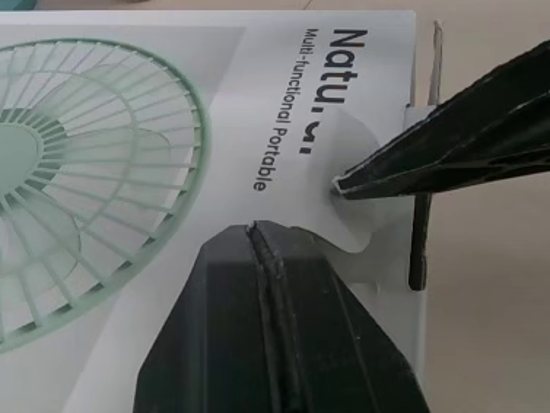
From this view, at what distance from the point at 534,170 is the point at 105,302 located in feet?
0.25

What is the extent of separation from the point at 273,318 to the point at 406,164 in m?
0.03

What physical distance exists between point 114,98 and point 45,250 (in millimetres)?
47

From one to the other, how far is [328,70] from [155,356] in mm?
89

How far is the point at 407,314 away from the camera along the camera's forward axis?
0.10 metres

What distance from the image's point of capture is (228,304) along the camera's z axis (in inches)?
3.11

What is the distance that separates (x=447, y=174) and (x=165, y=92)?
7.6cm

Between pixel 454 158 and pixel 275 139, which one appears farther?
pixel 275 139

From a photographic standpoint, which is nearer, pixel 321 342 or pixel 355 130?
pixel 321 342

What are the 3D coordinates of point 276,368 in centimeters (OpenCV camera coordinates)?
(0.0, 1.8, 6.5)

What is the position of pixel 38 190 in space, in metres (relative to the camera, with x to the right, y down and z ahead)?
(-0.052, -0.003, 0.121)

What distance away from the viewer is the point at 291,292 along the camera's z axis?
77mm

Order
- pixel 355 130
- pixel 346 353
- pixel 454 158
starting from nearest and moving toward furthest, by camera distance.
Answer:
pixel 346 353
pixel 454 158
pixel 355 130

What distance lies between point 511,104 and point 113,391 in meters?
0.08

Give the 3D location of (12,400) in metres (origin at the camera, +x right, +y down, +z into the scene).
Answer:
(-0.043, 0.032, 0.090)

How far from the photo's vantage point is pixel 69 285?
10.4cm

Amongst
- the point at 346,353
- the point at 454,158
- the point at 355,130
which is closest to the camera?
the point at 346,353

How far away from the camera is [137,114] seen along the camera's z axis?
136mm

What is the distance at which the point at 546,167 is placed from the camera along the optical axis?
0.10 m

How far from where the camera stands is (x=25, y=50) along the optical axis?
0.16m

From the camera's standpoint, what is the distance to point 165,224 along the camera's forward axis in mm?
112

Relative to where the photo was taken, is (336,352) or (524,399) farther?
(524,399)

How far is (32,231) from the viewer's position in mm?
113
